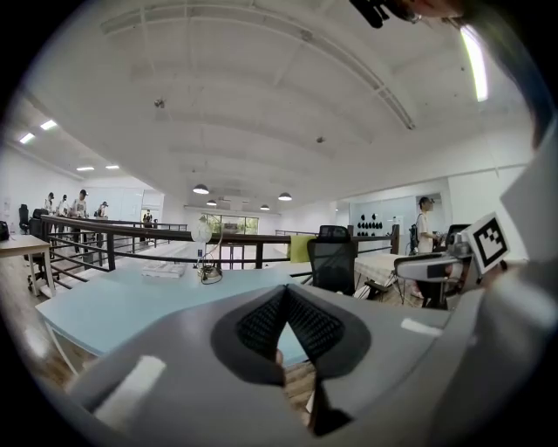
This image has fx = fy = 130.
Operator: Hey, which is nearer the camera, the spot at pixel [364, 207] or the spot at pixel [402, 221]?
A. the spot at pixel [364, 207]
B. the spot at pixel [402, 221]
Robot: B
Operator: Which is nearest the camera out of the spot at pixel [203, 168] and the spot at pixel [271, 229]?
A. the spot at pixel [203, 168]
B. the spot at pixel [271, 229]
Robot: A
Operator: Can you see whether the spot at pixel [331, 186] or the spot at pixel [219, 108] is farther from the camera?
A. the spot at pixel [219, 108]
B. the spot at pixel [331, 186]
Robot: B
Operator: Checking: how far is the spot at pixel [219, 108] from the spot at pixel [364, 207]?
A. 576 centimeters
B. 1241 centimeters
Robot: A
